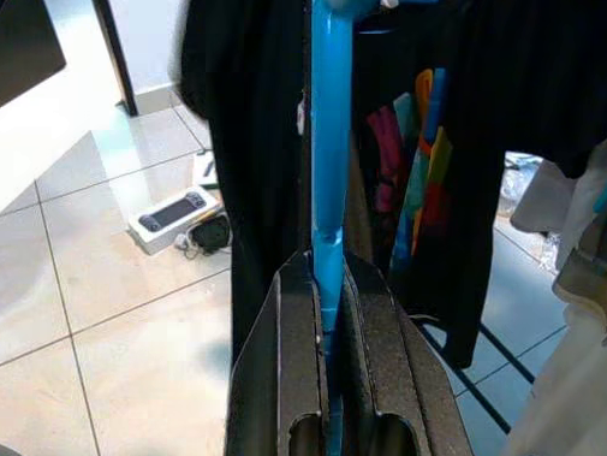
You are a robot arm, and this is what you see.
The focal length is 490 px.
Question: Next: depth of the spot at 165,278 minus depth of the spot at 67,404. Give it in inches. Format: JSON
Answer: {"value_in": 7.0}

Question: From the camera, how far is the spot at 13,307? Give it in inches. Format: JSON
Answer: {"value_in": 44.7}

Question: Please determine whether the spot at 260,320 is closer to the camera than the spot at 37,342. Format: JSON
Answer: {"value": true}

